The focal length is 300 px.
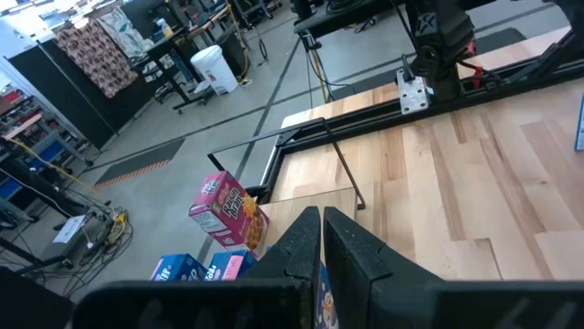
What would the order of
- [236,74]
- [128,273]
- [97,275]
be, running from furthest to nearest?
[236,74]
[97,275]
[128,273]

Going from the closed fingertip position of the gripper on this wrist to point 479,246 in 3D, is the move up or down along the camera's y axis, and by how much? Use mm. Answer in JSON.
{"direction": "down", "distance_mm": 77}

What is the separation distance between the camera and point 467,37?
0.474m

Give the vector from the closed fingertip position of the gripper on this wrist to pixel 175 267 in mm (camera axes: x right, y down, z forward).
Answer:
(-139, 89, 210)

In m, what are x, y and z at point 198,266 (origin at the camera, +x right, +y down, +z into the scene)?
(-0.111, 0.115, 0.342)

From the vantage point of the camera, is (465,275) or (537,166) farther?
(537,166)

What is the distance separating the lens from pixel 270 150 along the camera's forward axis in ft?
8.107

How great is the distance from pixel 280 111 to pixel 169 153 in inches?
60.13

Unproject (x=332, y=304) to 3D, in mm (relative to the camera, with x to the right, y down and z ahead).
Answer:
(37, 133, 285)

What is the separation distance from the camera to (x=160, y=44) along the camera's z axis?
12.810ft

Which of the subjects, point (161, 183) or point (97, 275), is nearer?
point (97, 275)

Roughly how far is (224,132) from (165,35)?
5.861 ft

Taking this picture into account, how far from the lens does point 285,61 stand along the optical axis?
13.496ft

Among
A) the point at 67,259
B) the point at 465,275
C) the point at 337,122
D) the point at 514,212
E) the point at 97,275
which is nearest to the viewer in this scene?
the point at 465,275

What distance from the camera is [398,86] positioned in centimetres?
65.9

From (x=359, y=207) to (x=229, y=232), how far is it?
212mm

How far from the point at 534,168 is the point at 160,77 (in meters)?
6.137

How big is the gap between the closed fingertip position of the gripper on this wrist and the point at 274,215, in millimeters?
397

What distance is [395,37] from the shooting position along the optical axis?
119.69 inches

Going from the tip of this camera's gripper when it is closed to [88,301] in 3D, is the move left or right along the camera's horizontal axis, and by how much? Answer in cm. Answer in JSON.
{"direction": "left", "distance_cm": 3.5}

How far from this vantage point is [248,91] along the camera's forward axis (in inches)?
153.89

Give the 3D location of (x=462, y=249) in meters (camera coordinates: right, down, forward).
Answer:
(0.207, 0.101, 0.362)

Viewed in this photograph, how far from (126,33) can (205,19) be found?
1.541 m

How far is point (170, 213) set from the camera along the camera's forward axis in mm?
2486

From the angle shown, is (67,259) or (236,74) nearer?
(67,259)

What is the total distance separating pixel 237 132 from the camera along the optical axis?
3.077 meters

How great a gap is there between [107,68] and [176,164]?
330.0 cm
